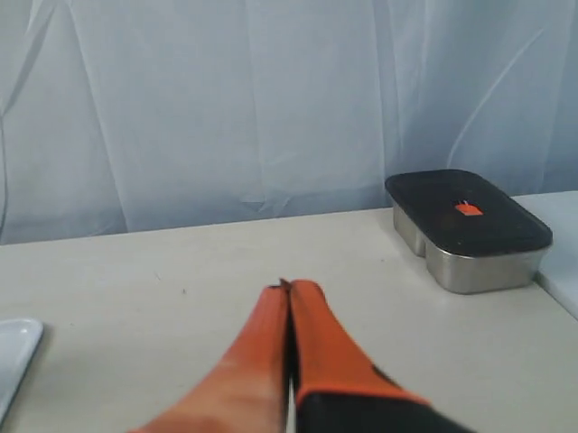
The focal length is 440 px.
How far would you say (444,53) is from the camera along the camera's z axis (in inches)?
27.32

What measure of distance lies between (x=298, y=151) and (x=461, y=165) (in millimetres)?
288

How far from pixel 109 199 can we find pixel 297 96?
14.18 inches

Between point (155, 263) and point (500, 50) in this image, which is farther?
point (500, 50)

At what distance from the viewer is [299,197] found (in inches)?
30.83

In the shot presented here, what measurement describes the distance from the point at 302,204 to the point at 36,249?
0.429 meters

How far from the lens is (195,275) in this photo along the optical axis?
59.9cm

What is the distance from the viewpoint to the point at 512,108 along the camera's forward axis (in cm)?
74.4

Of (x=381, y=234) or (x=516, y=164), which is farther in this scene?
(x=516, y=164)

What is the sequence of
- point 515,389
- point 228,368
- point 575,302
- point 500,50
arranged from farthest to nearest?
point 500,50, point 575,302, point 515,389, point 228,368

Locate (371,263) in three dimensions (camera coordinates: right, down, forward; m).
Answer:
(0.114, 0.089, 0.603)

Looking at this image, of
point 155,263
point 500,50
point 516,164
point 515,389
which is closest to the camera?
point 515,389

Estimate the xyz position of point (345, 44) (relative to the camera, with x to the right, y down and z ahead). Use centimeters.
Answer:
(8.7, -23.3, 67.7)

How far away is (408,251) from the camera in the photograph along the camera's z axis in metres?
0.628

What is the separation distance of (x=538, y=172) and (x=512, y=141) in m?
0.087

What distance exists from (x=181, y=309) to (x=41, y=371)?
15.2cm

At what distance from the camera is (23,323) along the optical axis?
1.695 feet

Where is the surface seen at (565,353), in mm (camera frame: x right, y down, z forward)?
(277, 155, 447)

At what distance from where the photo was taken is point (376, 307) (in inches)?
20.58

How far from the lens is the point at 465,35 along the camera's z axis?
2.245ft

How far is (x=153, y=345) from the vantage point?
1.590 feet

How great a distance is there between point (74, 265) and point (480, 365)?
0.535 metres
